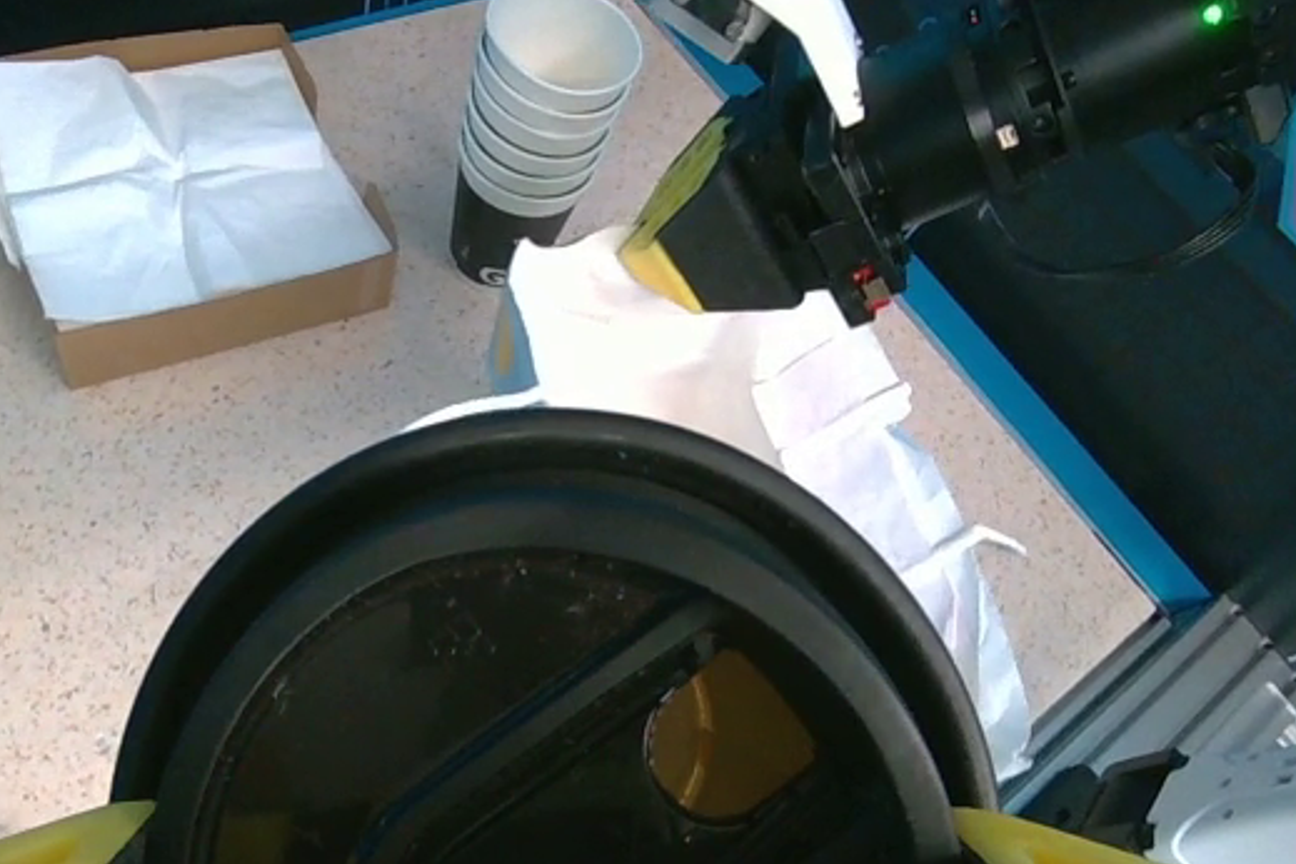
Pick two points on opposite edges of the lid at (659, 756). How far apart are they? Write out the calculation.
Real size: about 8.0 cm
Edges: (121, 756), (982, 756)
Size in the image = 982 - 121 = 861 px
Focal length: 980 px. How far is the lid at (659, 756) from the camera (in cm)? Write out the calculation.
Depth = focal length * real size / size in the image = 980 * 8.0 / 861 = 9.1 cm
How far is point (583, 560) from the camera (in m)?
0.086
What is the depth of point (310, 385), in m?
0.610
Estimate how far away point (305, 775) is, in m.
0.087
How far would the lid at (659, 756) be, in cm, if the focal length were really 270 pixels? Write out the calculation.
Depth = focal length * real size / size in the image = 270 * 8.0 / 861 = 2.5 cm
